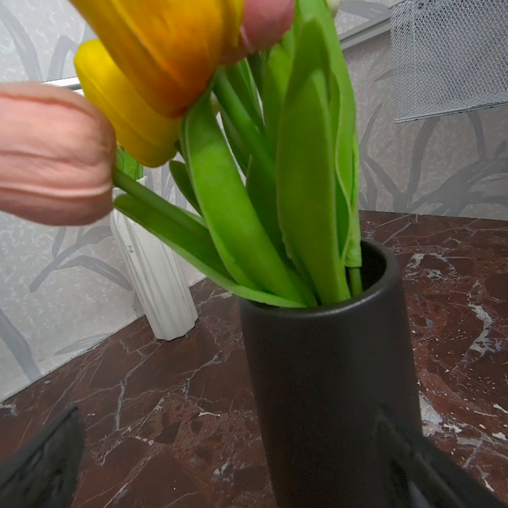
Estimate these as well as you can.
To reach the black tapered vase, the hand has to go right.
Relative to the gripper, the pink tulip at (x=21, y=151) is on the left.
For the jaws to point directly at the pink tulip at (x=21, y=151), the camera frame direction is up.
The distance between the lens and the pink tulip at (x=21, y=151) is 7.2 cm.
